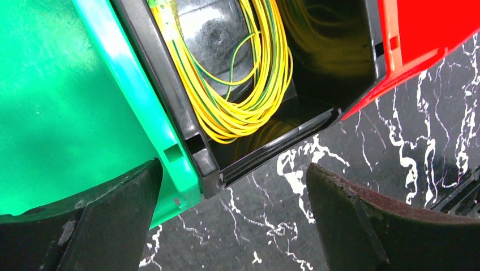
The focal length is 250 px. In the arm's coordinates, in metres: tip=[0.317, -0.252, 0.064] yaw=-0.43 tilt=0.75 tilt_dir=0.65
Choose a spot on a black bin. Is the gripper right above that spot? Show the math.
Black bin: at (198, 164)
Where the gripper would land: (230, 166)
Offset right in the picture: about -0.027 m
Offset up in the picture: about 0.014 m
Picture right, in the arm's axes = (cos(yaw), sin(yaw)) = (cos(-0.43), sin(-0.43)) = (0.909, -0.417)
Picture up, in the arm's axes = (-sin(yaw), cos(yaw)) = (0.417, 0.909)
Move = offset right * picture right + offset up * picture up = -0.027 * (0.909, -0.417) + 0.014 * (0.417, 0.909) = (-0.019, 0.024) m
New position = tip + move = (0.317, -0.252) + (-0.019, 0.024) = (0.298, -0.228) m
Length of the move = sqrt((-0.019)^2 + 0.024^2) = 0.031 m
Lined up (within 0.02 m)? 0.031 >= 0.02, so no
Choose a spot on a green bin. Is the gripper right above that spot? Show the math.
Green bin: at (62, 107)
Where the gripper would land: (230, 166)
Offset right in the picture: about -0.091 m
Offset up in the picture: about 0.036 m
Picture right, in the arm's axes = (cos(yaw), sin(yaw)) = (cos(-0.43), sin(-0.43)) = (0.909, -0.417)
Picture up, in the arm's axes = (-sin(yaw), cos(yaw)) = (0.417, 0.909)
Move = offset right * picture right + offset up * picture up = -0.091 * (0.909, -0.417) + 0.036 * (0.417, 0.909) = (-0.068, 0.071) m
New position = tip + move = (0.317, -0.252) + (-0.068, 0.071) = (0.249, -0.181) m
Length of the move = sqrt((-0.068)^2 + 0.071^2) = 0.098 m
Lined up (within 0.02 m)? 0.098 >= 0.02, so no
